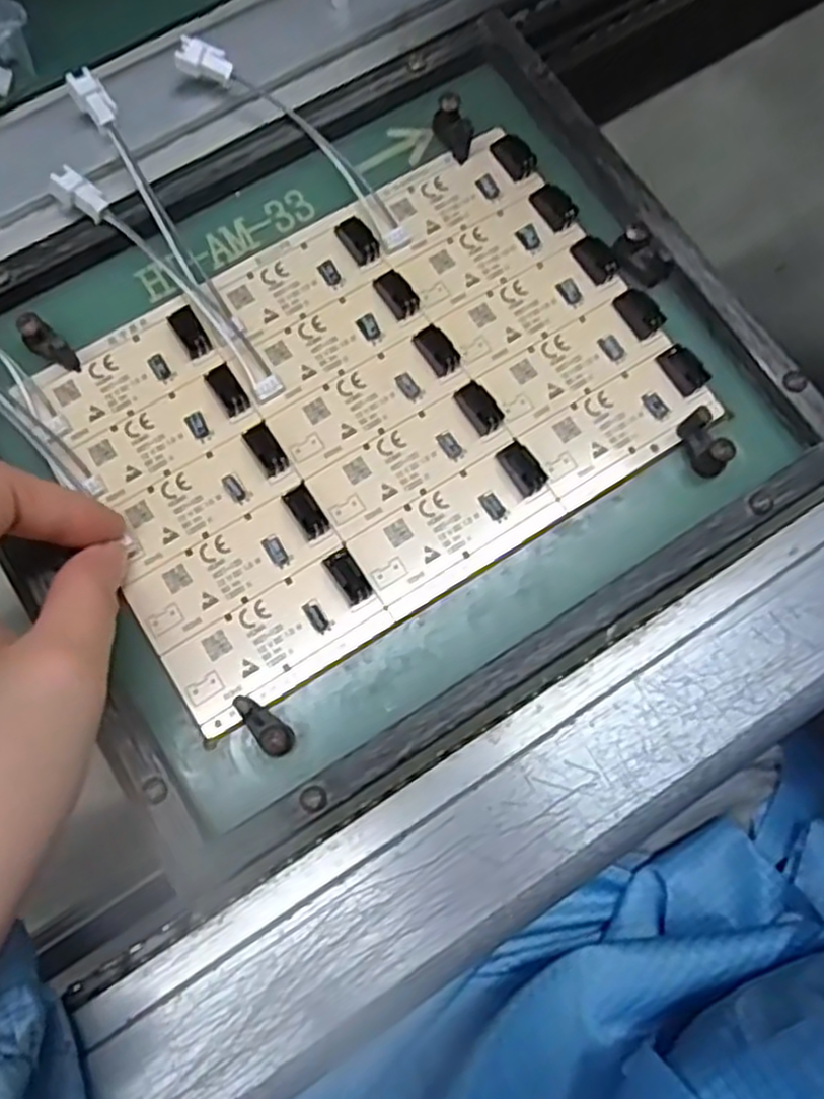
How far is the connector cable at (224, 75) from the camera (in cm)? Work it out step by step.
Opposite edges: (180, 40), (410, 240)
Physical span ≈ 10.4 cm
Span in pixels = sqrt((410 - 180)^2 + (240 - 40)^2) = 305 px
Focal length ≈ 790 px
Depth = focal length * physical span / span in pixels = 790 * 10.4 / 305 = 26.9 cm
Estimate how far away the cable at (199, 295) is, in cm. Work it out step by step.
Opposite edges: (61, 172), (281, 392)
Physical span ≈ 10.0 cm
Span in pixels = sqrt((281 - 61)^2 + (392 - 172)^2) = 311 px
Depth = focal length * physical span / span in pixels = 790 * 10.0 / 311 = 25.4 cm
